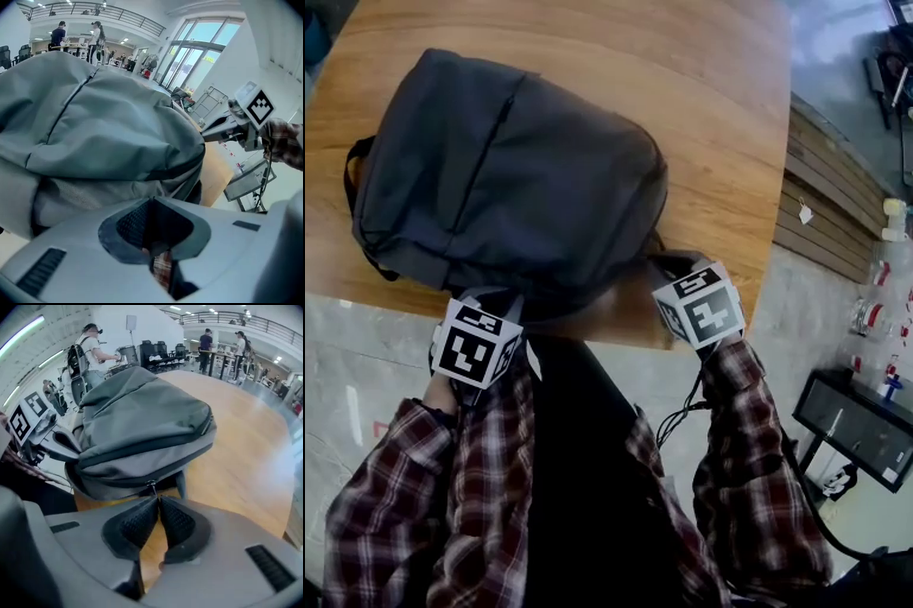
[request] depth from camera for point (132, 381)
No need to be exact.
[reply] 24 cm
[request] Tell me how far into the scene point (150, 503) sits, measured from the camera. No need to be exact.
[reply] 9 cm
[request] So how far is point (106, 386) from point (132, 381)? No need to be exact.
[reply] 10 cm
[request] From where the camera is, is point (133, 396) the more distant one compared to point (99, 392)? Write 1 for yes and 0 for no.
[reply] 0
[request] Where along the depth axis is point (135, 526), counting from the camera? No need to be exact.
[reply] 7 cm
[request] Find the distance between point (106, 386) and the camera. No need to be exact.
[reply] 25 cm
